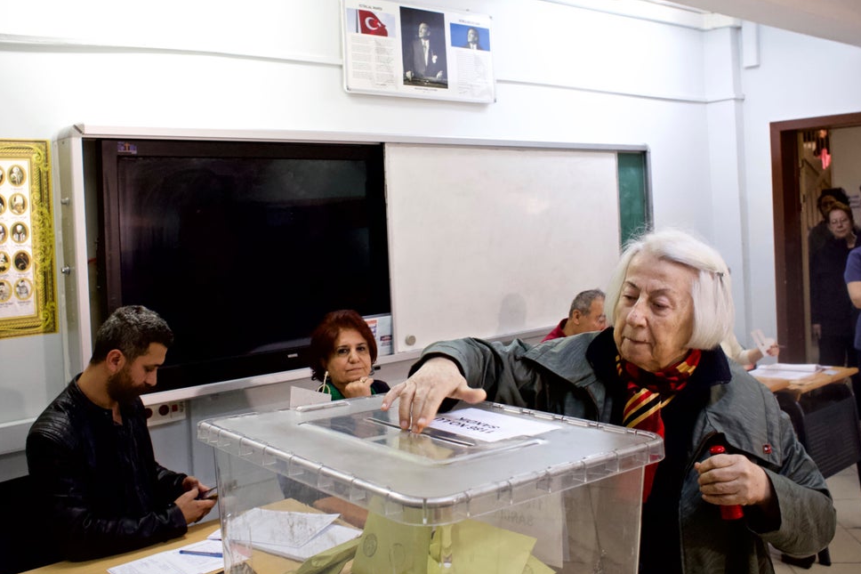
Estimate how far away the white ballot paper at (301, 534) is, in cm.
104.6
